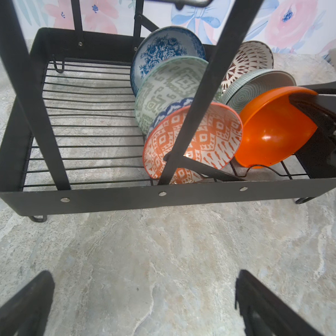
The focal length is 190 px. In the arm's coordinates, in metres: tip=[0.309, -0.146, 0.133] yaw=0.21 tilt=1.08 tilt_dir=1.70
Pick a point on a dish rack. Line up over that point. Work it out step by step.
Dish rack: pixel (113, 200)
Spot straight below the gripper: (125, 296)
Gap right in the picture ≈ -0.020 m
Gap up in the picture ≈ 0.077 m
Picture right, in the arm's axes = (cos(yaw), sin(yaw)) = (cos(0.21), sin(0.21)) = (0.978, 0.208)
Picture up, in the arm's axes = (-sin(yaw), cos(yaw)) = (-0.208, 0.978)
Move = gap right × picture right + gap up × picture up = -0.020 × (0.978, 0.208) + 0.077 × (-0.208, 0.978) = (-0.036, 0.071) m
Goal = tip + move = (0.309, -0.146) + (-0.036, 0.071) = (0.273, -0.075) m
Distance to move = √((-0.036)² + 0.071²) = 0.080 m
Lined up before moving (within 0.02 m)? 0.080 ≥ 0.02, so no
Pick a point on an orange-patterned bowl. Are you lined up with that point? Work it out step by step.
Orange-patterned bowl: pixel (215, 136)
Spot straight below the gripper: (125, 296)
Gap right in the picture ≈ 0.105 m
Gap up in the picture ≈ 0.164 m
Picture right, in the arm's axes = (cos(yaw), sin(yaw)) = (cos(0.21), sin(0.21)) = (0.978, 0.208)
Picture up, in the arm's axes = (-sin(yaw), cos(yaw)) = (-0.208, 0.978)
Move = gap right × picture right + gap up × picture up = 0.105 × (0.978, 0.208) + 0.164 × (-0.208, 0.978) = (0.069, 0.182) m
Goal = tip + move = (0.309, -0.146) + (0.069, 0.182) = (0.378, 0.036) m
Distance to move = √(0.069² + 0.182²) = 0.195 m
Lined up (within 0.02 m)? 0.195 ≥ 0.02, so no
